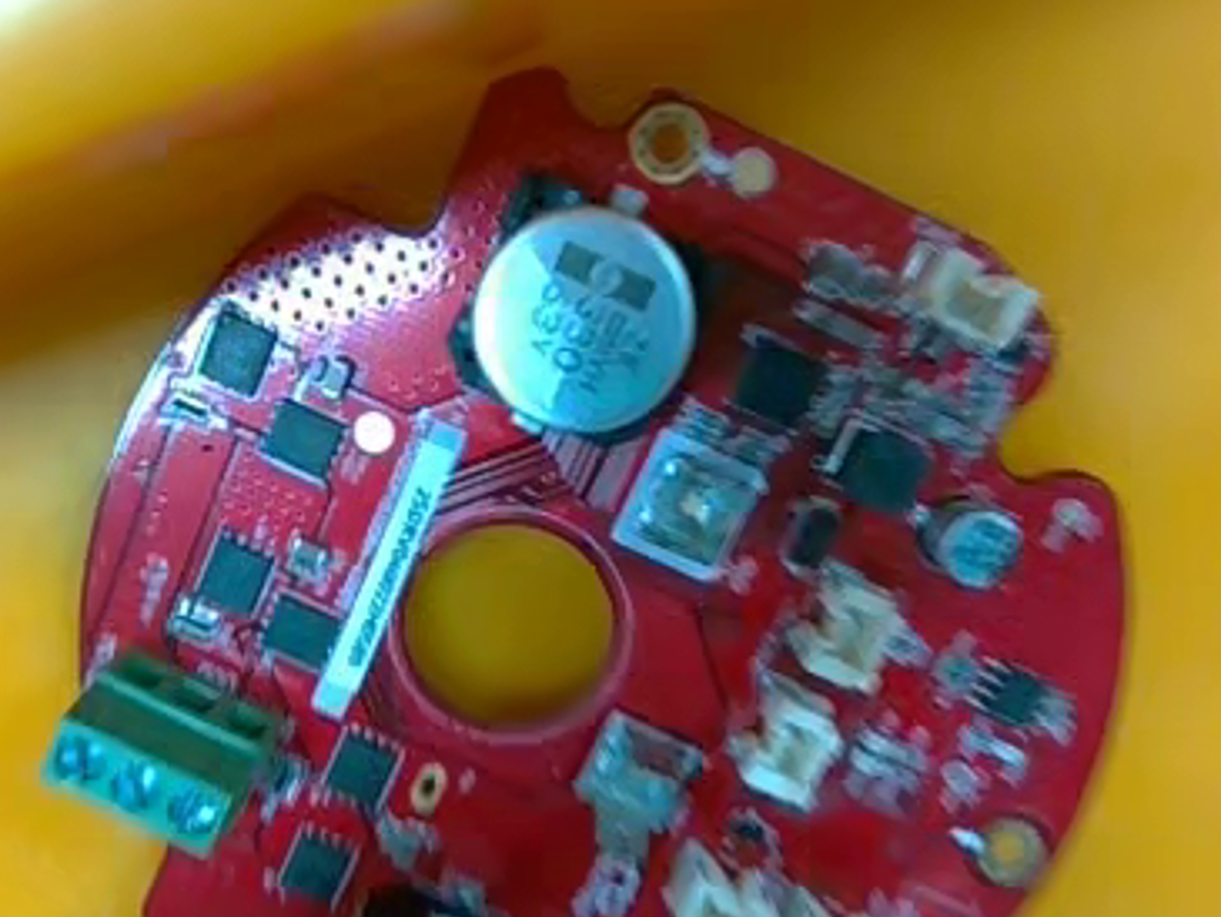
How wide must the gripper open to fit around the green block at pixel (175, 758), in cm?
1.6 cm
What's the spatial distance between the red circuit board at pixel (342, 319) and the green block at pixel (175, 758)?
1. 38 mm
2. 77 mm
1.
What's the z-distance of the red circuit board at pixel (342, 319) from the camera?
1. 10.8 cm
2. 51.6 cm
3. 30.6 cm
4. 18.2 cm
1.
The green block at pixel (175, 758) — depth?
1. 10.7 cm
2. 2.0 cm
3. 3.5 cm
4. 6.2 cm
1.
